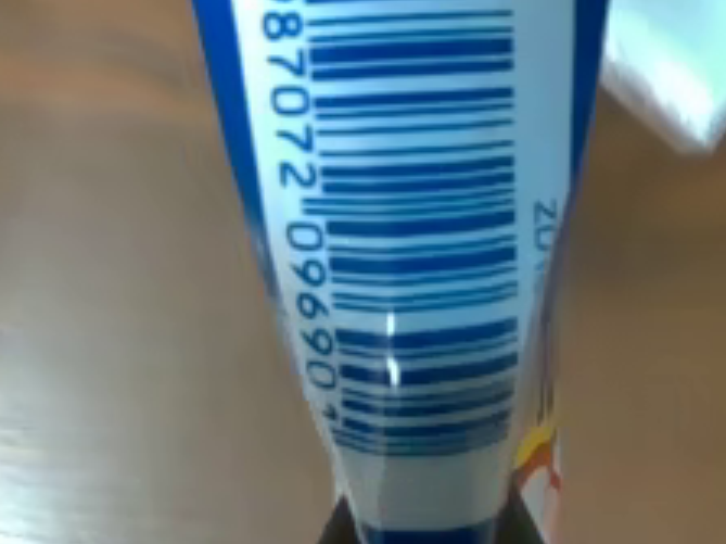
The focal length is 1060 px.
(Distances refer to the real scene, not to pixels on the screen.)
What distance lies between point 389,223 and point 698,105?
0.250m

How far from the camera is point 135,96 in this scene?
0.995 feet

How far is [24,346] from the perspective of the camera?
311mm

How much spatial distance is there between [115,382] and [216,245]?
0.161ft

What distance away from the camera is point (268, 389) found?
0.321m

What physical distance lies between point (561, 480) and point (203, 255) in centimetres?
13.1

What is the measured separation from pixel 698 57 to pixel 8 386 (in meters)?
0.218

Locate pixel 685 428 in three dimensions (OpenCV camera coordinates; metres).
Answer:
(0.103, 0.050, 0.337)

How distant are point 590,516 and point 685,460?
1.39 inches

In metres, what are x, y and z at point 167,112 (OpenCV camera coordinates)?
(-0.056, -0.046, 0.305)

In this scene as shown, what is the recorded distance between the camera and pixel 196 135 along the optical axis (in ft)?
1.007

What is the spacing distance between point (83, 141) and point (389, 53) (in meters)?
0.254

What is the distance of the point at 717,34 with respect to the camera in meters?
0.291

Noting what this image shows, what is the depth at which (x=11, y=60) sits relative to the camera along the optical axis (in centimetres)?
29.8

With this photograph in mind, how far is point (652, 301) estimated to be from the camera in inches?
12.97

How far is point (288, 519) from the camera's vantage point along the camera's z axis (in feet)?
1.076

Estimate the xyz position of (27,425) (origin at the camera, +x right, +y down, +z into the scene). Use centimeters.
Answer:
(-9.6, 4.3, 31.5)

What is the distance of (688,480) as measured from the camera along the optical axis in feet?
1.117
